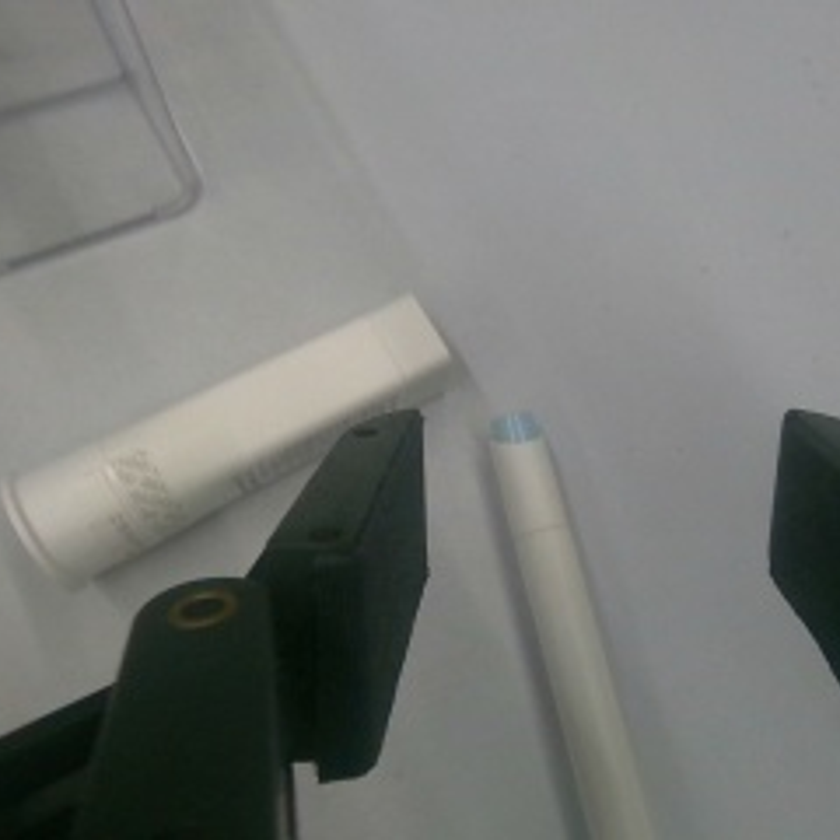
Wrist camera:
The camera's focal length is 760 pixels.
Edge to edge, the white tube seen at (103, 502) spans 0.021 m.
A string stretched from the white tube seen at (103, 502) to the slim white pen seen at (547, 551) would measure 0.088 m.
Seen from the camera, the white tube seen at (103, 502) lies at a depth of 0.142 m.
